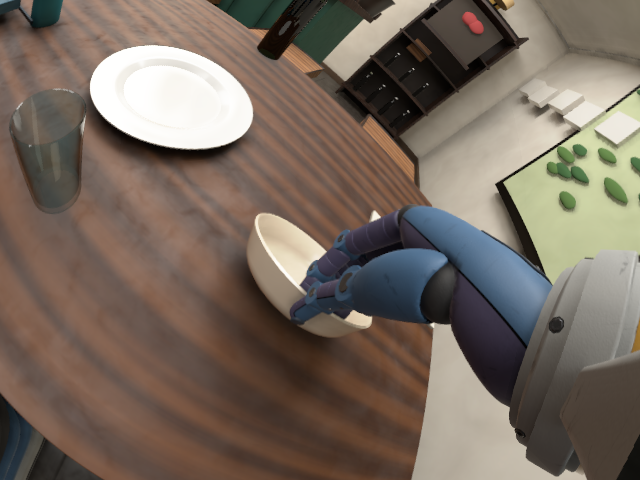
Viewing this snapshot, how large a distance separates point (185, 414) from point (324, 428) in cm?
15.0

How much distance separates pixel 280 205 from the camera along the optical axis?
1.159ft

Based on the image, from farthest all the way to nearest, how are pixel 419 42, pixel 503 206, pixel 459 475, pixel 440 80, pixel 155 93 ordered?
pixel 440 80 → pixel 419 42 → pixel 503 206 → pixel 459 475 → pixel 155 93

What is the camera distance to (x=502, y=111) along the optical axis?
251.8 cm

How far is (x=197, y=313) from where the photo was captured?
0.219 metres

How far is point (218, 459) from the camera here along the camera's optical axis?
0.161m

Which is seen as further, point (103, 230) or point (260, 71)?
point (260, 71)

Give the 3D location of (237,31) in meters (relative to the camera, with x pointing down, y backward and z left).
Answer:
(-0.570, -0.541, 0.226)

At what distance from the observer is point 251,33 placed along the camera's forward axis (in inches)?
23.10

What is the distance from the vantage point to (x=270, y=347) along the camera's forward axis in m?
0.251

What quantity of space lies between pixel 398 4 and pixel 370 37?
644 mm

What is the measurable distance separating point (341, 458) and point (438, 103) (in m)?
3.463

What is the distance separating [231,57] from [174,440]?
64.1cm

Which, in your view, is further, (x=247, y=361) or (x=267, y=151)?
(x=267, y=151)

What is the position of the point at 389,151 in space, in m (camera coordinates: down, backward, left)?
(-0.408, -1.145, -0.321)

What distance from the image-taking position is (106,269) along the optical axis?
0.579 ft

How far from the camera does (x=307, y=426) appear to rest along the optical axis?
229 mm

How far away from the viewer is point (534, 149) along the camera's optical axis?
1.672 m

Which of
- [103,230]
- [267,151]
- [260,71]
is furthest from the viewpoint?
[260,71]

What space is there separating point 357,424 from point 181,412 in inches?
8.11

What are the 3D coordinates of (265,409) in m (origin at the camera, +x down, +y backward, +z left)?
(0.162, -0.213, 0.052)

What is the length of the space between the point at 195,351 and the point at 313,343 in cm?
13.5

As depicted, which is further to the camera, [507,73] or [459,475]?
[507,73]
